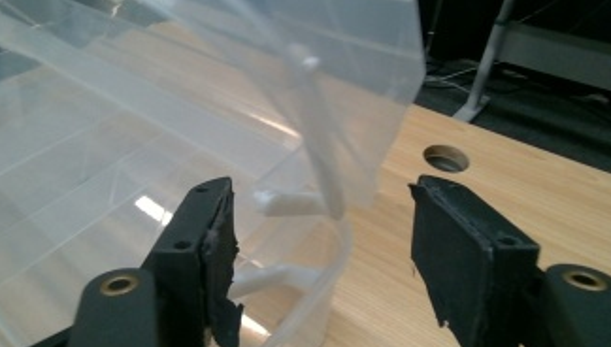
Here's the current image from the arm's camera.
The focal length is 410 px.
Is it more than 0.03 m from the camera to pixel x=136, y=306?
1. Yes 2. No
1
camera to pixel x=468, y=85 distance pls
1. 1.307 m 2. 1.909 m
2
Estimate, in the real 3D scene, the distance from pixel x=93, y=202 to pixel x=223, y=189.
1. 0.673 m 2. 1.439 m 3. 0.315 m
3
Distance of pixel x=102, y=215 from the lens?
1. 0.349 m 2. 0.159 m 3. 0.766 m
1
